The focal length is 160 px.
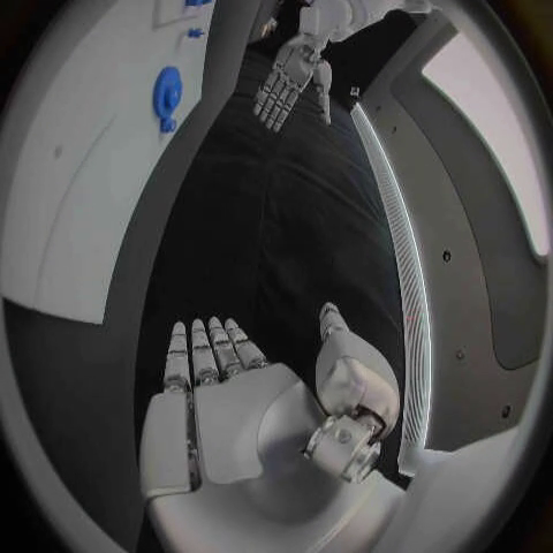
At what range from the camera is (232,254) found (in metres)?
0.66

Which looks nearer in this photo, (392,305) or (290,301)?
(290,301)

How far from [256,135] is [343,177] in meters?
0.77

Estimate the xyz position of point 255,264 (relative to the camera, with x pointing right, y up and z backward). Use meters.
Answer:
(-0.074, 0.040, -0.681)

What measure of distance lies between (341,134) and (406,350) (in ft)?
6.32

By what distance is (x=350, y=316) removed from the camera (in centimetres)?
78.3

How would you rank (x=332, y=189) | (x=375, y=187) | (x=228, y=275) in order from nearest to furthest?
(x=228, y=275)
(x=332, y=189)
(x=375, y=187)

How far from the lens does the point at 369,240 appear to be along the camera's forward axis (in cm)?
102.4

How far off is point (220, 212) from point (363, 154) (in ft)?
6.08

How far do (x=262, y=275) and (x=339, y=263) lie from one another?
470 mm

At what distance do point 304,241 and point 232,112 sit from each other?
0.96 meters

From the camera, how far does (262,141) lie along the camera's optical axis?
937mm

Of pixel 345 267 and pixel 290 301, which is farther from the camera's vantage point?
pixel 345 267

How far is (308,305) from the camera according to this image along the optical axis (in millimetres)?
713

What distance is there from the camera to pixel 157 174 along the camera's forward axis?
0.668ft

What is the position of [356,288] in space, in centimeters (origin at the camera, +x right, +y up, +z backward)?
(50.6, -6.2, -84.8)

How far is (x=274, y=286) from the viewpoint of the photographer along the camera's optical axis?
0.69 m

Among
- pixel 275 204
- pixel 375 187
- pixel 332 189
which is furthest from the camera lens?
pixel 375 187

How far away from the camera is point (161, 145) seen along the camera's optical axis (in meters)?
0.18

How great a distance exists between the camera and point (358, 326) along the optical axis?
0.79m

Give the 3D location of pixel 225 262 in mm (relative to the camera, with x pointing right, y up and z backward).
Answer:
(-198, 46, -641)

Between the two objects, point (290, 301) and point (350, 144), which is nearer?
point (290, 301)

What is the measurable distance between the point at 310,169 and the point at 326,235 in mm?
448
